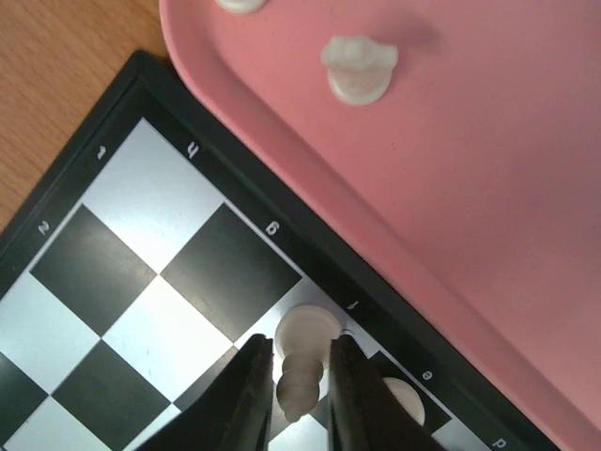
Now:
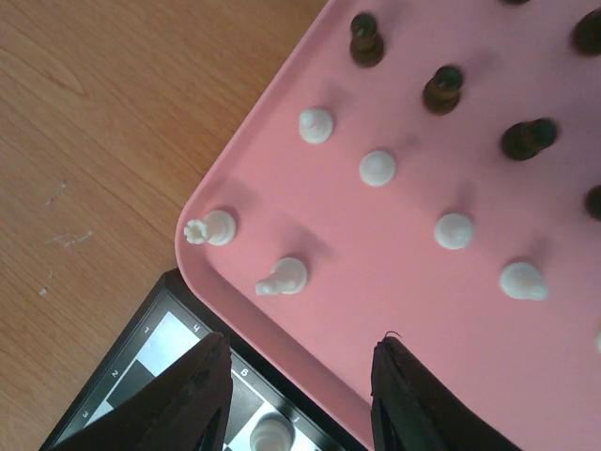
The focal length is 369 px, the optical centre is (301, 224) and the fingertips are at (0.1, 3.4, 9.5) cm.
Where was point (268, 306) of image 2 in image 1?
[314, 129]
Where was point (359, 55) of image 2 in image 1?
out of view
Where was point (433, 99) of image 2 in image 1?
out of view
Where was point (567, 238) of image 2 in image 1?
out of view
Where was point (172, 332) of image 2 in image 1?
[146, 162]
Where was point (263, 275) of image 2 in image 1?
[311, 75]
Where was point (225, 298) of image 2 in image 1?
[244, 107]
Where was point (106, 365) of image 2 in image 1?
[27, 215]
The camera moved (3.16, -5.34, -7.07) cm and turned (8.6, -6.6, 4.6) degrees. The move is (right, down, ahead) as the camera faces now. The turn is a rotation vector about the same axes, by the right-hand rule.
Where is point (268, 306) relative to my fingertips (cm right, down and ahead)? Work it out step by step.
Match in image 1: (314, 129)
Lens distortion: small
Corrected for the turn = (314, 129) rotated by (-8.6, 6.6, -4.6) degrees = (351, 183)
Shift in y = 183 - 306 = -123 px
Pixels from centre = 183 - 224 = -41 px
Depth = (focal length * move down - pixels from centre * move ahead) / shift = (369 * (-5.34) - (-41) * (-7.07)) / (-123) = (-1970.46 - 289.87) / (-123) = -2260.33 / (-123) = 18.4 cm
Right of the camera = (x - centre x) * depth / focal length = (268 - 301) * 18.4 / 369 = -1.6 cm
Down from the camera = (y - centre y) * depth / focal length = (306 - 224) * 18.4 / 369 = 4.1 cm
Offset = (right, down, depth) - fingertips = (-1.6, 4.1, 18.4) - (0.1, 3.4, 9.5) = (-1.7, 0.7, 8.9) cm
Would closing now pinch that exact spot? no
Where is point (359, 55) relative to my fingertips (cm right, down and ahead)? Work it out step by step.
Match in image 1: out of view, so can't triangulate
Depth by eye ≈ 16.0 cm
Right of the camera = (x - centre x) * depth / focal length = (359 - 301) * 16.0 / 369 = 2.5 cm
Down from the camera = (y - centre y) * depth / focal length = (55 - 224) * 16.0 / 369 = -7.3 cm
Offset = (right, down, depth) - fingertips = (2.5, -7.3, 16.0) - (0.1, 3.4, 9.5) = (2.4, -10.7, 6.5) cm
Would closing now pinch that exact spot? no
